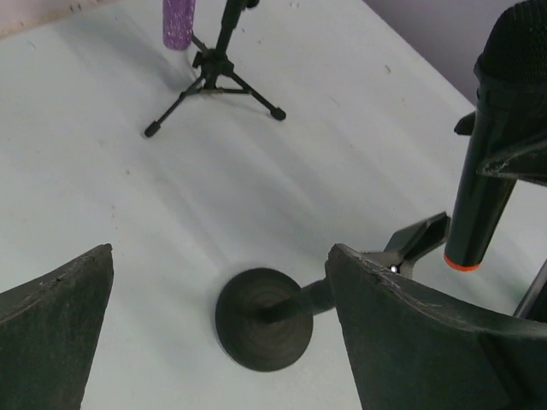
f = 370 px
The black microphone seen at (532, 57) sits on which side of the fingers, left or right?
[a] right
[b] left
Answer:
a
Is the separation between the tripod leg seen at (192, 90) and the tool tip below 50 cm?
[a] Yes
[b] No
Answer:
a
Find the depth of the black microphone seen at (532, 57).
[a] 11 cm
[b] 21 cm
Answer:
b
